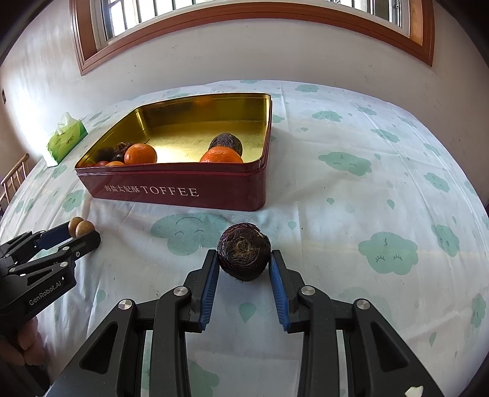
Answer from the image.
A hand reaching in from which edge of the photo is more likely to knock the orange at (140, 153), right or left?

left

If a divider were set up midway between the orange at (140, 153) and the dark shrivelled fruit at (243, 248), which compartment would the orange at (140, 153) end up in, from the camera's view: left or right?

left

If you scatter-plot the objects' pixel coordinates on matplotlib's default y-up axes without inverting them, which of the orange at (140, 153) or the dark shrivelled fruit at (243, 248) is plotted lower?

the orange

